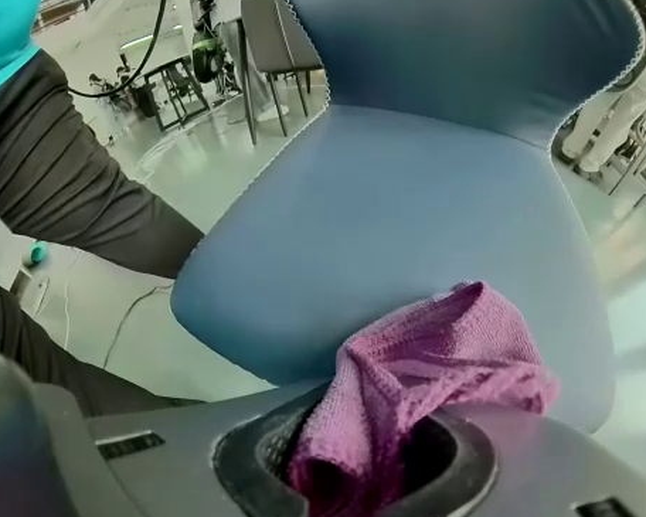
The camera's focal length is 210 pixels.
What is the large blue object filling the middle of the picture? A chair.
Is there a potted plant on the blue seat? No, there is no potted plant on the seat.
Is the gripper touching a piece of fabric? Yes, it is.
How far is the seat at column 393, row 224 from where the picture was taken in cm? 16.7
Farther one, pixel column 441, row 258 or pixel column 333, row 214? pixel column 333, row 214
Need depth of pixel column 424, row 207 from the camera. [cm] 17.3
